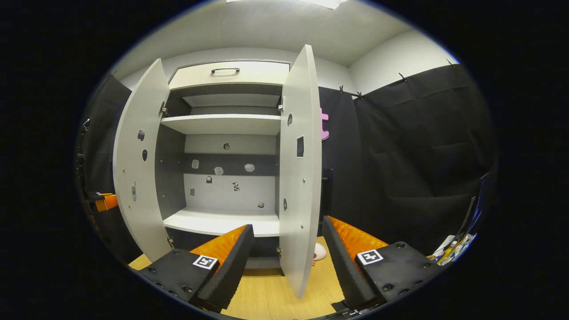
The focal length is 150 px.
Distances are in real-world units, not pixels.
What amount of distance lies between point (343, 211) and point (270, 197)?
0.569 m

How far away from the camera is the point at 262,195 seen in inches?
28.11

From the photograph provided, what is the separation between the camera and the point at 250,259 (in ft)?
1.700

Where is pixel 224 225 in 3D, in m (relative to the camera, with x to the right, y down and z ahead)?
(-0.234, 0.271, 0.465)

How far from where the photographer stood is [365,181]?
0.984 metres

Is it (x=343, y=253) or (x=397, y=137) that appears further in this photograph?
(x=397, y=137)

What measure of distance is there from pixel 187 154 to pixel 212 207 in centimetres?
33.8

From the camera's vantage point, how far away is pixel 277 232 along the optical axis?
0.460 metres

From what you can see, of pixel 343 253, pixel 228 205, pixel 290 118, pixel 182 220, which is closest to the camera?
pixel 343 253

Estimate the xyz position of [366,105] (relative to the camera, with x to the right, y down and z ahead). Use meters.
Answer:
(0.693, -0.563, 0.974)

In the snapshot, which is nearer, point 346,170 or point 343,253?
point 343,253

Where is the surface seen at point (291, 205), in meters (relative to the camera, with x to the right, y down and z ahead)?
(0.014, 0.109, 0.312)

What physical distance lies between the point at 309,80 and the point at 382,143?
95.3 cm

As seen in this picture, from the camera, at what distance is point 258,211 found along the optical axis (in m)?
0.698

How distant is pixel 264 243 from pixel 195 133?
71.0cm

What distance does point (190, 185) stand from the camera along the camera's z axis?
2.007ft

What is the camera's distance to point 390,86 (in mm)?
739

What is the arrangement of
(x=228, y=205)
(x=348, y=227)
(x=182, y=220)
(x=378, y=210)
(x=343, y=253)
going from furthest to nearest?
(x=378, y=210), (x=228, y=205), (x=182, y=220), (x=348, y=227), (x=343, y=253)

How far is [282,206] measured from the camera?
40.2 cm

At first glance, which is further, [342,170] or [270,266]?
[342,170]

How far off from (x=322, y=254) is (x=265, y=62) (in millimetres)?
1082

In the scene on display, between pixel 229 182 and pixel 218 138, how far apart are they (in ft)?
0.859

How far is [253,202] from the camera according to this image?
2.300 feet
